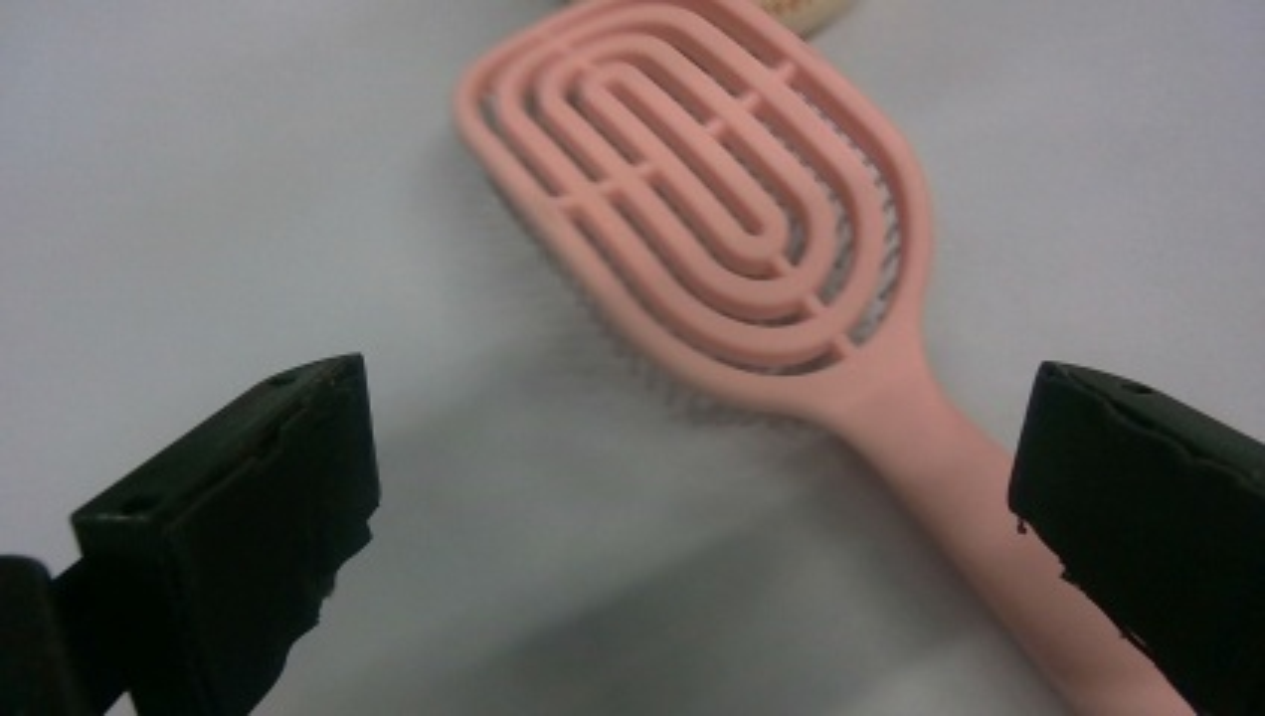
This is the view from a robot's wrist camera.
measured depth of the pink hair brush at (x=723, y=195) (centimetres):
13.3
